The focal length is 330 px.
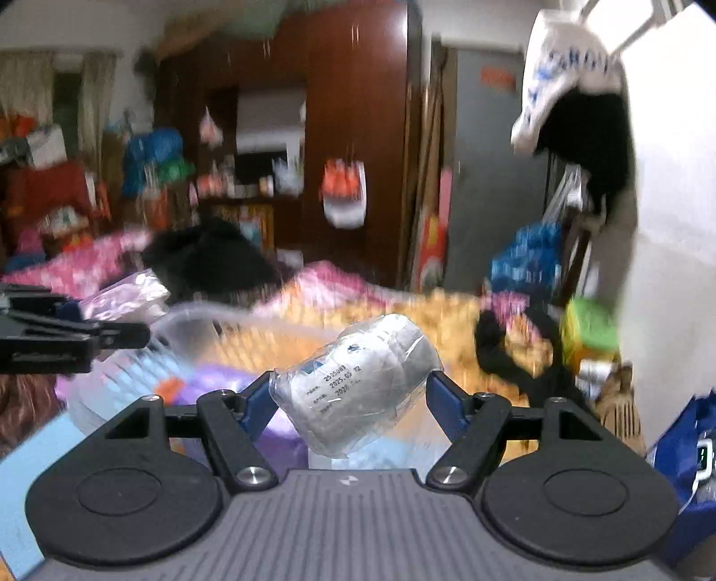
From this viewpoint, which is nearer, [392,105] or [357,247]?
[392,105]

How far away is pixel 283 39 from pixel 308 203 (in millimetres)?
1421

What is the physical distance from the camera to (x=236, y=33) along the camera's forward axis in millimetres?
2081

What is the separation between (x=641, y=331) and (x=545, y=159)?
6.156 feet

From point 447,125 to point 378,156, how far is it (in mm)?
665

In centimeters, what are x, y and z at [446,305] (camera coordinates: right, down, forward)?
(32.0, 2.0, 114.5)

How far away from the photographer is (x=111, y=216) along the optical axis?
269.8 centimetres

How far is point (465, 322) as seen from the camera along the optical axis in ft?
3.479

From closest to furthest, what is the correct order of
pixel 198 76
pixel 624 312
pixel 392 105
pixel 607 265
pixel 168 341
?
pixel 168 341 → pixel 624 312 → pixel 607 265 → pixel 392 105 → pixel 198 76

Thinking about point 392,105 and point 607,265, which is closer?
point 607,265

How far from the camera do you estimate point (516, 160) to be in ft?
6.977

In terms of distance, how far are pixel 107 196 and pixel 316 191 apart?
2.319 m

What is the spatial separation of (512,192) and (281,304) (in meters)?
1.978

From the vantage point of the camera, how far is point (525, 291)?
1283mm

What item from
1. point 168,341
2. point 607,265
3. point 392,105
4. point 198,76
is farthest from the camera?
point 198,76

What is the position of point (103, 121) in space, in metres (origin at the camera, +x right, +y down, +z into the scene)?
(-2.648, -1.878, 2.375)

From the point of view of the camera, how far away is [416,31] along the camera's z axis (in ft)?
6.328

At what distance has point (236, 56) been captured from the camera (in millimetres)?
2184

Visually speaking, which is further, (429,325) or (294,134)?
(294,134)

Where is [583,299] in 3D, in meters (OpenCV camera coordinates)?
(0.810, -0.002, 0.987)

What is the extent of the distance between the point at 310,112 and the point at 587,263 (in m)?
2.096

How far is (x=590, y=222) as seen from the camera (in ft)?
3.386

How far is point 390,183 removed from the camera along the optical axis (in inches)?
87.55
